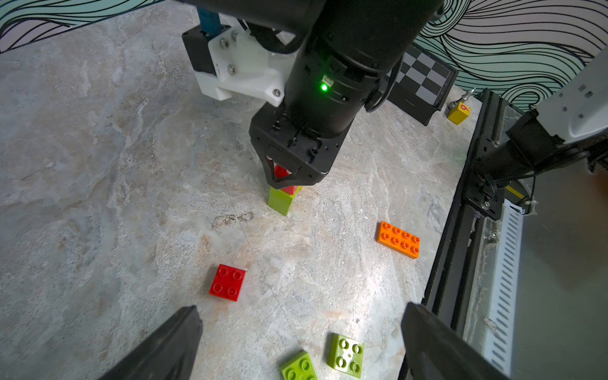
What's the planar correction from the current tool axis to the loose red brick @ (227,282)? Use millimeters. The gripper should go 83 mm left and 108 mm down.
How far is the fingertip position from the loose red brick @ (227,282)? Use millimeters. Distance is 177 mm.
